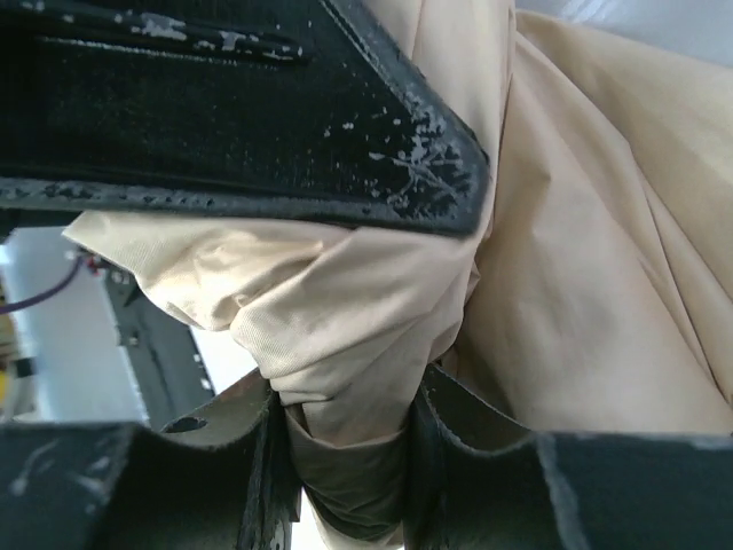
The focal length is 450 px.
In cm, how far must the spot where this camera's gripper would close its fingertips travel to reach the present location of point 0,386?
83.3

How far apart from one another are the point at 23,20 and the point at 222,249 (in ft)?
0.123

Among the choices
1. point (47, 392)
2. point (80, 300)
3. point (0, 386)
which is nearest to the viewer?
point (80, 300)

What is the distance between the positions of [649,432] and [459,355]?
0.056 metres

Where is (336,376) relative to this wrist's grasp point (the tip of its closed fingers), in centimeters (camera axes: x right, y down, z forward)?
(-0.2, -0.3, -6.9)

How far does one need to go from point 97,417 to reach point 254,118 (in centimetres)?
52.4

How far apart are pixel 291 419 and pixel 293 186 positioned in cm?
4.6

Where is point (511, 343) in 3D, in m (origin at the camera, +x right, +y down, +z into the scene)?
(0.043, 0.019, 0.133)

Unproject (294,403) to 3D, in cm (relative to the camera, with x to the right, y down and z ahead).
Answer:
(-1.4, 2.4, 8.6)

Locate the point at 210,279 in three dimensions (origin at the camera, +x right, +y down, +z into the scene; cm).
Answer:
(-2.6, 0.0, 7.5)

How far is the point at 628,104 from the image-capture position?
0.383 feet

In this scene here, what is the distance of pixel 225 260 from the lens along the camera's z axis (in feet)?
0.237

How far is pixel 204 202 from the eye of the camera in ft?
0.207

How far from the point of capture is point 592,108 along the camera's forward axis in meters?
0.122

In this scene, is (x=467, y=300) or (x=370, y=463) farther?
(x=467, y=300)

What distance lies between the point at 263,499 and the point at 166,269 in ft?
0.137

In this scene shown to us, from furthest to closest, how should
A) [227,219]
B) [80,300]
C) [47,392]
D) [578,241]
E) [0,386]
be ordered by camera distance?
[0,386], [47,392], [80,300], [578,241], [227,219]

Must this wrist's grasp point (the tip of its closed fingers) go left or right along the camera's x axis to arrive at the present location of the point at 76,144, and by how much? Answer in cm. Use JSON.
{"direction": "left", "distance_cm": 3.5}

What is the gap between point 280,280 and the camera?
0.072 metres

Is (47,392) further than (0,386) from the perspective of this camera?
No

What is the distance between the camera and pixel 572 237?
0.400ft

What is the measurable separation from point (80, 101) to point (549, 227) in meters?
0.110

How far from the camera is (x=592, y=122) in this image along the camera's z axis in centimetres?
12.2

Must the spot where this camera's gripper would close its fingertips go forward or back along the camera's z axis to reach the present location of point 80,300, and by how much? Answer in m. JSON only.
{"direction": "forward", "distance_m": 0.315}

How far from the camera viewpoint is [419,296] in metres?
0.078

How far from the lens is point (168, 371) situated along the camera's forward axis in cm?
33.2

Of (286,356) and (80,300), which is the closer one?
(286,356)
